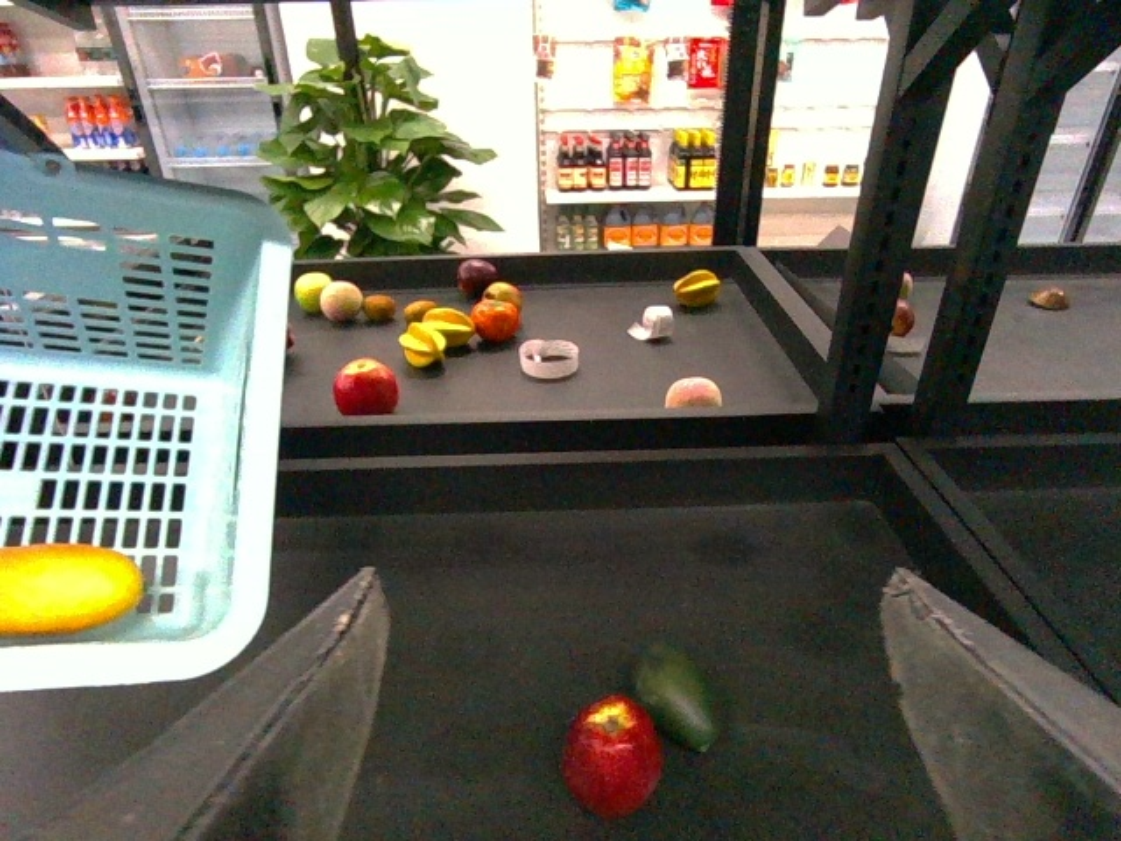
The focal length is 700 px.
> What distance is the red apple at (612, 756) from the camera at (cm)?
The red apple at (612, 756) sits about 49.5 centimetres away.
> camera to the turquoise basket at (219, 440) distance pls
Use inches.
Looks like 21.6 inches.
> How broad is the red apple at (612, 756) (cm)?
It's about 7.5 centimetres across.
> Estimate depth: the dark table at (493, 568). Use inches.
The dark table at (493, 568) sits about 29.9 inches away.
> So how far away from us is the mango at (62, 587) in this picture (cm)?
It's roughly 41.6 centimetres from the lens.
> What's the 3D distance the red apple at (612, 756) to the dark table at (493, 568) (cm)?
About 29.8 centimetres apart.
